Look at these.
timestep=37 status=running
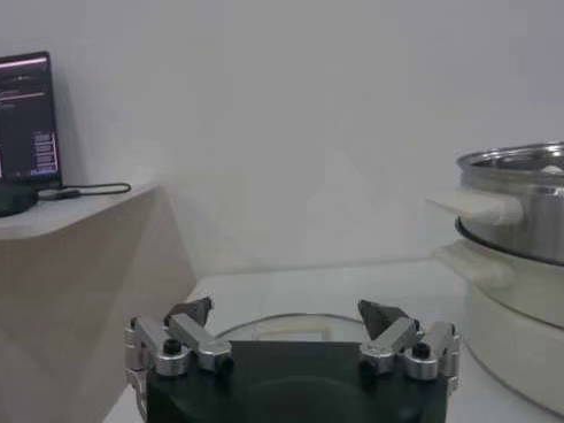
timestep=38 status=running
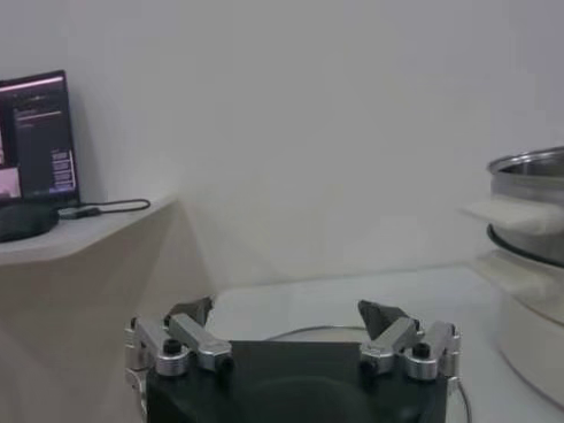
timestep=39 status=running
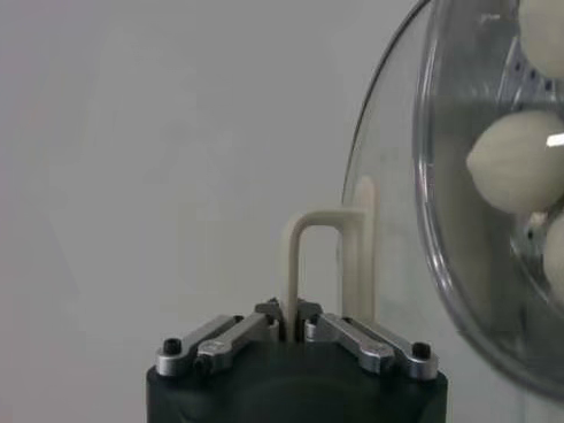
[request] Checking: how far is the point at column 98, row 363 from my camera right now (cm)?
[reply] 51.4 centimetres
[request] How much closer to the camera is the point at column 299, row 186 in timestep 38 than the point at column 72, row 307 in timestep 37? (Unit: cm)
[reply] 11.3 centimetres
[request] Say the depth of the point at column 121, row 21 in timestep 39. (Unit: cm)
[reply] 49.4 centimetres
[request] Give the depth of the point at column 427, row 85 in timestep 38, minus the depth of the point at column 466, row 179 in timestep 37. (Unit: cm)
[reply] 25.7 centimetres
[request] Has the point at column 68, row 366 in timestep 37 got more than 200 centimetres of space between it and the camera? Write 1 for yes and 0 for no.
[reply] 0
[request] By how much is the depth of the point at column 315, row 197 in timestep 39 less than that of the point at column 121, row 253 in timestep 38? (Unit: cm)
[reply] 26.2 centimetres
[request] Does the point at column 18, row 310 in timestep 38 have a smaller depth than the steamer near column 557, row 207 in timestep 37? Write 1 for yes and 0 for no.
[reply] 0
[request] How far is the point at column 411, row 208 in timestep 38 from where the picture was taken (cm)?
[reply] 69.6 centimetres
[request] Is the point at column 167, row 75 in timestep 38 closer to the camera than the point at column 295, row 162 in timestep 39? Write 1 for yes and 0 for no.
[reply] 0
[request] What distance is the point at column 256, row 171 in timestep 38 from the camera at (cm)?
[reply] 71.8 centimetres
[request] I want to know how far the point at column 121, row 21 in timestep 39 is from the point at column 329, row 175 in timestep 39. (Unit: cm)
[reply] 34.6 centimetres
